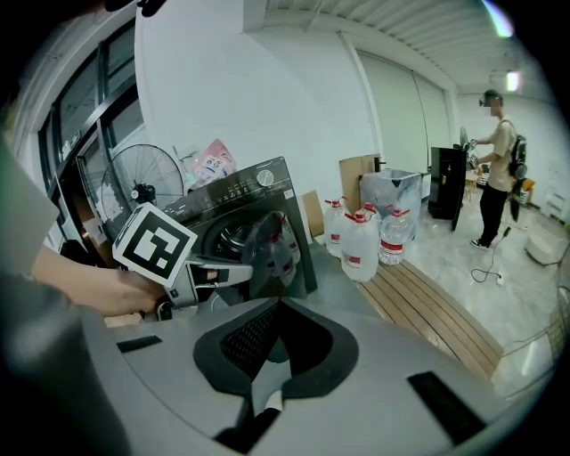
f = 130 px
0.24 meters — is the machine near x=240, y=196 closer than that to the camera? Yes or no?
No.
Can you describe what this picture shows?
A fisheye view from a gripper shows a dark front-loading washing machine, a hand-held device with a black-and-white marker, clear plastic jugs with red caps, a large fan, and a person wearing a backpack standing on the right.
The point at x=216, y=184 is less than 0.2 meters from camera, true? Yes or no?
No.
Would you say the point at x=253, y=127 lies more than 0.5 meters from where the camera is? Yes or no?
Yes.
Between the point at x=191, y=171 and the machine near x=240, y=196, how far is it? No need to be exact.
0.25 meters.
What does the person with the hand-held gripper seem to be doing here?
Operating a gripper near a washing machine
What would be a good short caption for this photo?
Gripper's view of a washing machine and water jugs
